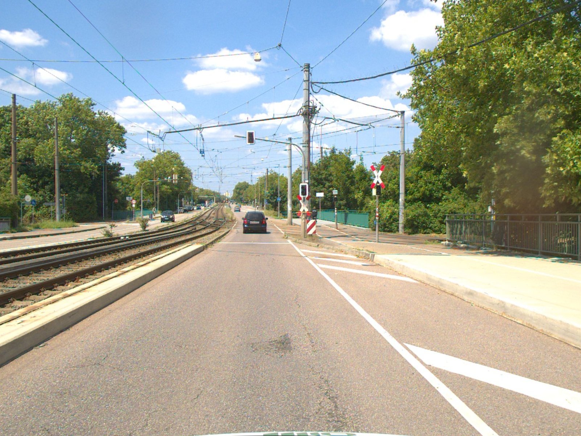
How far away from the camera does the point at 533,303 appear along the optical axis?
8877 mm

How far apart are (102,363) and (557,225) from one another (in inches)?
580

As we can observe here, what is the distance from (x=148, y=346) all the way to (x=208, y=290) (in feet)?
16.5

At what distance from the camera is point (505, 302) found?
376 inches

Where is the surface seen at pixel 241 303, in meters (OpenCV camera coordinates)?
(-0.86, 1.42, 10.23)

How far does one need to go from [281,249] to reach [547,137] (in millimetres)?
12568

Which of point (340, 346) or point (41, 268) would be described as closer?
point (340, 346)

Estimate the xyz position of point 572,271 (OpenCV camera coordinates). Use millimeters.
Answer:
(6157, 1121, 12946)

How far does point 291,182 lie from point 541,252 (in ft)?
142

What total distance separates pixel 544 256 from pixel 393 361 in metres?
12.2

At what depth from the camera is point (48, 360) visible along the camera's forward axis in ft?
20.1

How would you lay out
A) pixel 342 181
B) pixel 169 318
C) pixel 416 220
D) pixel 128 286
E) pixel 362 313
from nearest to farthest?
pixel 169 318 → pixel 362 313 → pixel 128 286 → pixel 416 220 → pixel 342 181

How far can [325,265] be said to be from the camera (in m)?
18.2

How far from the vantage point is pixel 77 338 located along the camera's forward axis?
7.16 meters

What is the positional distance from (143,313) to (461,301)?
5715 mm

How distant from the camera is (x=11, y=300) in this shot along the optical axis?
9072mm

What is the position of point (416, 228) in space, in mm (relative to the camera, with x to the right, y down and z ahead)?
(8904, 724, 41685)

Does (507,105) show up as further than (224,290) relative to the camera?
Yes

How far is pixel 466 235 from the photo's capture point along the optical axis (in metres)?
24.7

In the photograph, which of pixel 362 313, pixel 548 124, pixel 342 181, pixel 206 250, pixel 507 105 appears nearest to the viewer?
pixel 362 313

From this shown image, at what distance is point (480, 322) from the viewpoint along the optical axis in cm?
879

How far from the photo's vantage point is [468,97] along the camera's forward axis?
18.1 m
